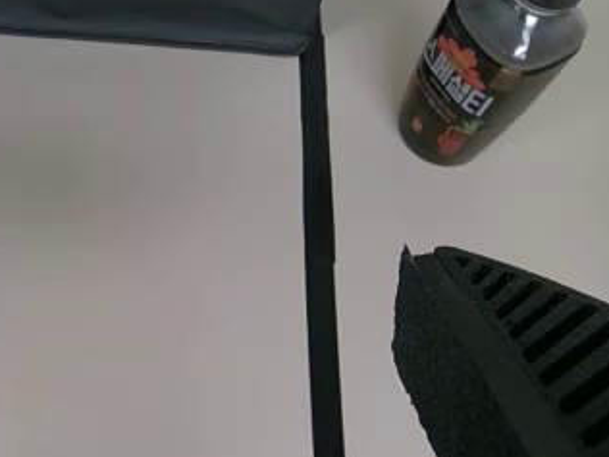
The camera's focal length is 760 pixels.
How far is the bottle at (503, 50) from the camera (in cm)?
41.9
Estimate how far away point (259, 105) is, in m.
0.517
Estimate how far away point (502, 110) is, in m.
0.437
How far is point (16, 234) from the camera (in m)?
0.465
